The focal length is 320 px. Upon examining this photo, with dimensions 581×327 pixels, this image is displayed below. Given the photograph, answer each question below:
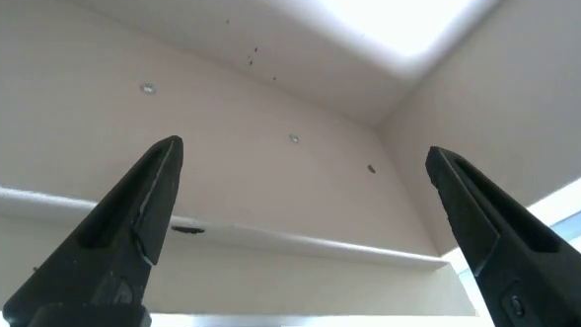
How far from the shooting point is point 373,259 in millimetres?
198

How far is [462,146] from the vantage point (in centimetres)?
22.6

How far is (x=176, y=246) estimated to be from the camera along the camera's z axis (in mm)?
141

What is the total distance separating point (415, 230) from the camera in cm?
22.8

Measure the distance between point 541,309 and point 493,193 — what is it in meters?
0.032

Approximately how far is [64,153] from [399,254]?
0.614 feet

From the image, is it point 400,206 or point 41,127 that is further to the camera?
point 400,206

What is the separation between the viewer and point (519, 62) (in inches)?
8.08

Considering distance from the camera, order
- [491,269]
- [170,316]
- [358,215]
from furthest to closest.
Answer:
1. [358,215]
2. [170,316]
3. [491,269]

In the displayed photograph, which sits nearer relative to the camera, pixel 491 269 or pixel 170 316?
pixel 491 269

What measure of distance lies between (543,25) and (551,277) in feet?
0.632

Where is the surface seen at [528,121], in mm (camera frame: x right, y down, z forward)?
(142, -25, 194)

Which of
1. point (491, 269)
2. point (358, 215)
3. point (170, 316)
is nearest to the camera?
point (491, 269)

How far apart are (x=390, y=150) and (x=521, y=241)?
0.684 feet

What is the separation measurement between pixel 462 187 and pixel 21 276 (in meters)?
0.148

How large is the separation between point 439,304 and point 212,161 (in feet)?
0.569

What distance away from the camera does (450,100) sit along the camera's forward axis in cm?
24.3

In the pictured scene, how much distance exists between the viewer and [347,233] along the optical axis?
7.38 inches

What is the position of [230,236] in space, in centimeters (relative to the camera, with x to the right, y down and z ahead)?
(-2.9, 3.5, 15.2)

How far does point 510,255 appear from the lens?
0.081 m

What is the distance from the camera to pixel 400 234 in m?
0.215

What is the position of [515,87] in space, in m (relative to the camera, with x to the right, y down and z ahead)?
(0.142, -0.048, 0.204)
